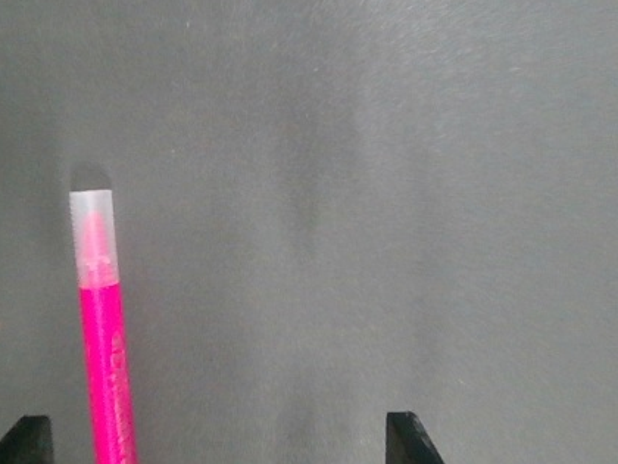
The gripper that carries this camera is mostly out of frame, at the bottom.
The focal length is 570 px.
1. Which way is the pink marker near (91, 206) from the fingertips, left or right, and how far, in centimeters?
left by 5.1
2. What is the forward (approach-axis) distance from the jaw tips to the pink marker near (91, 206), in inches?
2.0
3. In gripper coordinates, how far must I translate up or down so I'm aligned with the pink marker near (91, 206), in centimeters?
up by 6.9
